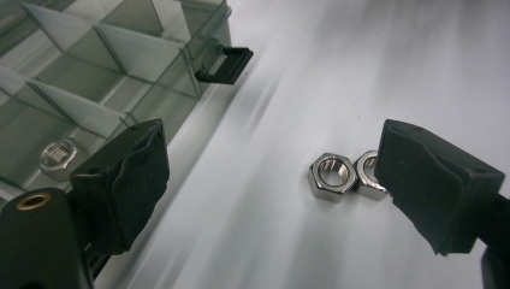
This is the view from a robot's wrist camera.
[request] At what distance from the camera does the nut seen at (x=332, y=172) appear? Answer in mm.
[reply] ~139 mm
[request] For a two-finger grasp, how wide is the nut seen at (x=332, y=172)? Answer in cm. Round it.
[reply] ~2 cm
